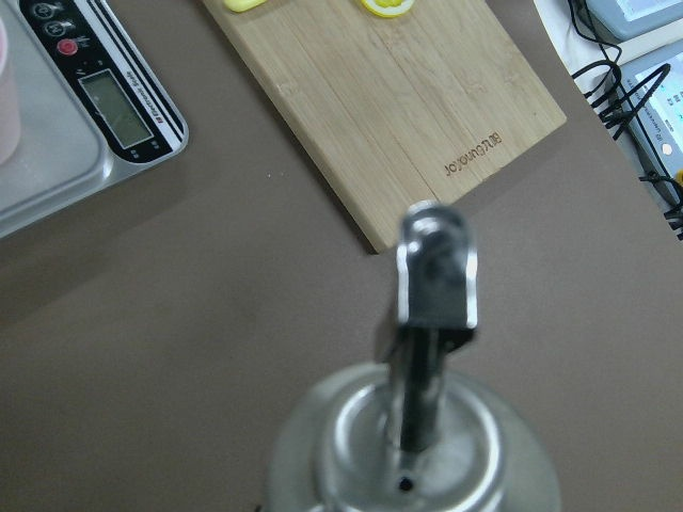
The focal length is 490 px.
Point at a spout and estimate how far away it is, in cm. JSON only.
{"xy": [434, 255], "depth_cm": 12.4}
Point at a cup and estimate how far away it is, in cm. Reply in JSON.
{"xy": [11, 127], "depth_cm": 25.4}
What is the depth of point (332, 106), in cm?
38.0
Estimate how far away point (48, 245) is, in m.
0.306
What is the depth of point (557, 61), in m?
0.496
